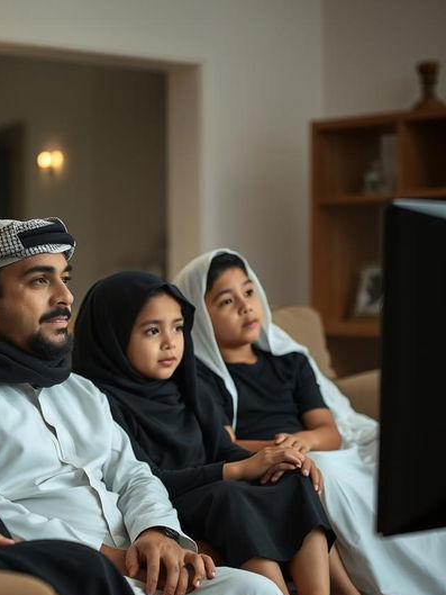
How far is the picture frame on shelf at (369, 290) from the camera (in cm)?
609.0
